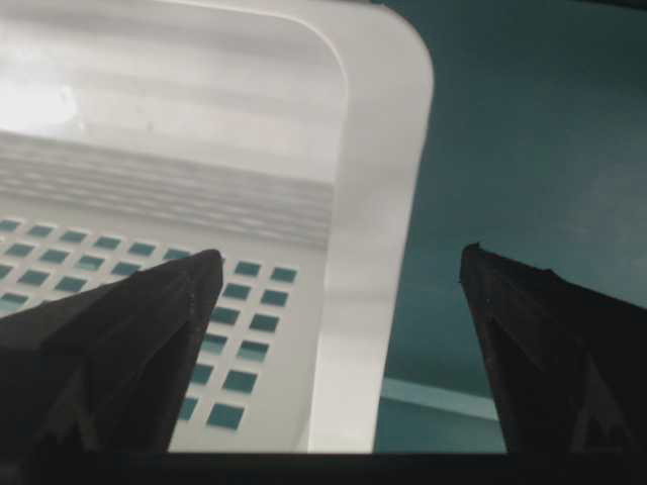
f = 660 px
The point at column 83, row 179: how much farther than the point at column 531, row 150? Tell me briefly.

Just about 41 millimetres.

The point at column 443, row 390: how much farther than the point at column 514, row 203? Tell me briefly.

Just about 49 millimetres.

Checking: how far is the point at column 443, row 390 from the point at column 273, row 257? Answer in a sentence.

That's roughly 105 millimetres.

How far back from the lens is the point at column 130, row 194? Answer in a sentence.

The depth is 292 millimetres.

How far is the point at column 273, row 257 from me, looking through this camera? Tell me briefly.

Estimated at 282 millimetres.

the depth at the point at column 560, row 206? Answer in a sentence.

Its depth is about 260 millimetres.

